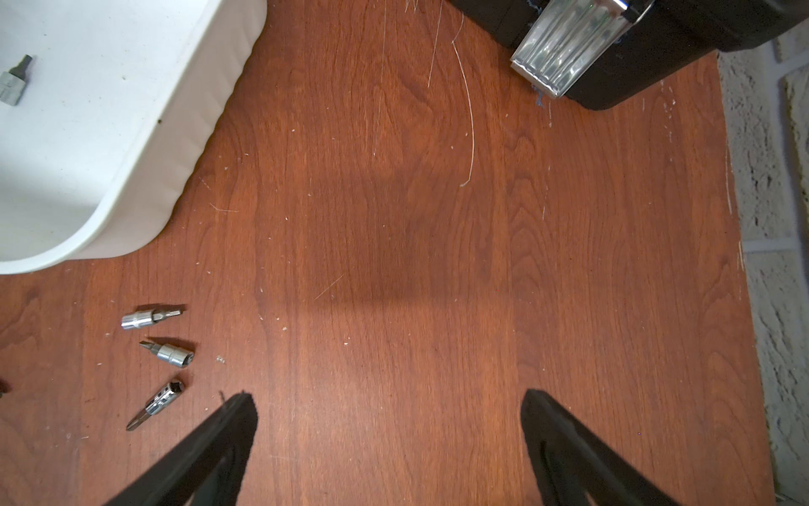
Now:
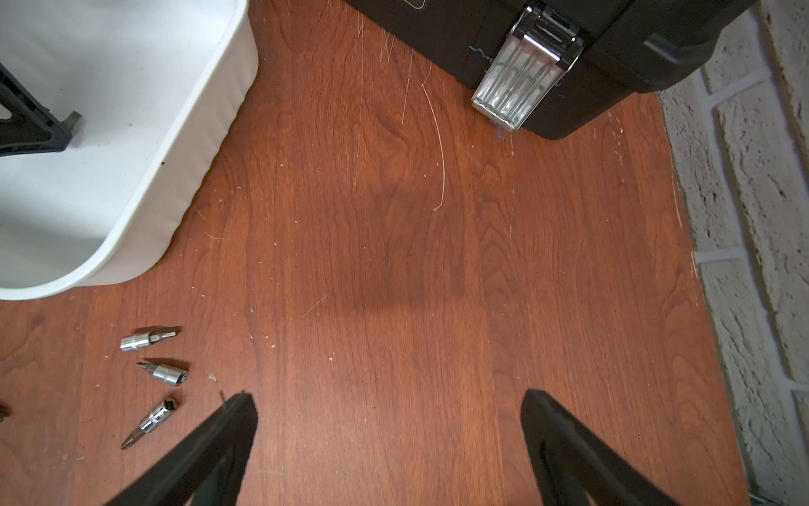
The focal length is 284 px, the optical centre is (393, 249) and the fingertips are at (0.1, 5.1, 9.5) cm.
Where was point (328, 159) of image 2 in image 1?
[345, 124]
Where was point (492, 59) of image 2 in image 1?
[541, 9]
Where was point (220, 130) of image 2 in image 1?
[224, 88]
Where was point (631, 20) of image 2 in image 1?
out of view
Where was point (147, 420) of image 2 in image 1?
[152, 402]
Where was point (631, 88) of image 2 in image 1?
[712, 45]
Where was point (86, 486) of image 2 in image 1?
[92, 465]
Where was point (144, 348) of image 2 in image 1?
[147, 327]
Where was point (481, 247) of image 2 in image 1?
[510, 229]
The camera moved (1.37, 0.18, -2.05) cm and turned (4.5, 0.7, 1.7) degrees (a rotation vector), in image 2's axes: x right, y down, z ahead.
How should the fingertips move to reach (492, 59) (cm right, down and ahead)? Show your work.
In image 1: (541, 9)
Lens distortion: small
With the camera's turn undone = (541, 9) rotated by (-4.5, -0.7, -1.7) degrees = (522, 42)
Parallax in x = 522 - 492 = 30 px
Pixels from centre = 522 - 393 = 129 px
Depth = (focal length * move right - pixels from centre * move ahead) / parallax = (284 * 1.37 - 129 * (-2.05)) / 30 = (389.08 - (-264.45)) / 30 = 653.53 / 30 = 21.8 cm
Right of the camera: about 7.7 cm
Down from the camera: about -13.6 cm
From the fingertips = (right, down, depth) - fingertips = (7.7, -13.6, 21.8) - (0.1, 5.1, 9.5) = (7.6, -18.7, 12.3) cm
Between the fingers? no
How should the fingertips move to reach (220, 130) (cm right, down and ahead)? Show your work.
In image 1: (224, 88)
Lens distortion: small, but non-square pixels can throw off triangulation
Estimated depth: about 21.5 cm
Right of the camera: about -13.1 cm
Down from the camera: about -8.3 cm
From the fingertips = (right, down, depth) - fingertips = (-13.1, -8.3, 21.5) - (0.1, 5.1, 9.5) = (-13.2, -13.4, 12.0) cm
Between the fingers? no
